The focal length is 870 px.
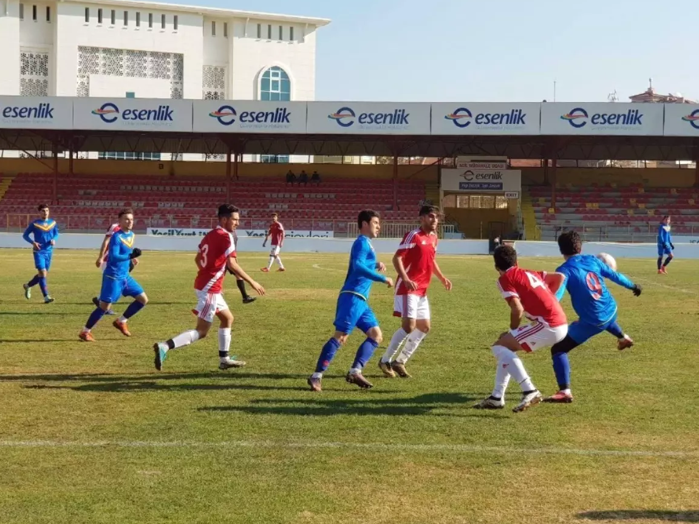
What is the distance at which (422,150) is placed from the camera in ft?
186

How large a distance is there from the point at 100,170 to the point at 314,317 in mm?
47108

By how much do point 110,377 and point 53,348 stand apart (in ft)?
7.89

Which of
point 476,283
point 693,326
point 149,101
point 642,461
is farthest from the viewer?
point 149,101

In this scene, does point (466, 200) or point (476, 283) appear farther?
point (466, 200)

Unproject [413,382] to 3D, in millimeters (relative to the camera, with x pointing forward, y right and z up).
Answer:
(9507, 708, -1329)

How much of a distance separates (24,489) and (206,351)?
19.4 ft

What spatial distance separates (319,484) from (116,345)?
6.97m

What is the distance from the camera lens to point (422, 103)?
4914cm

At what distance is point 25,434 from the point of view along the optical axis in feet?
23.4

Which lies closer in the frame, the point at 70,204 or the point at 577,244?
the point at 577,244

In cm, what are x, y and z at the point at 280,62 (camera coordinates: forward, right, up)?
(7942, -629, 1831)

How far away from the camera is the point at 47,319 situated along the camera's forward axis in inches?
587

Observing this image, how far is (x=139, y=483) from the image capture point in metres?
5.86

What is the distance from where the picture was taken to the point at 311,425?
752 cm

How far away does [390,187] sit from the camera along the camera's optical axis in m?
56.0

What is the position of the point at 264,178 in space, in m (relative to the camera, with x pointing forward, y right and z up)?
(57.49, -5.64, 5.56)

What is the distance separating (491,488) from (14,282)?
1937 cm

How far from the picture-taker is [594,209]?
174ft

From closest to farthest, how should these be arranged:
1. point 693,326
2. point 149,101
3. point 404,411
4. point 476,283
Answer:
point 404,411, point 693,326, point 476,283, point 149,101

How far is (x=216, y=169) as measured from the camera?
59605 mm

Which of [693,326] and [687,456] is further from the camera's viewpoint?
[693,326]

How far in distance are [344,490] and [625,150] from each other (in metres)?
55.3
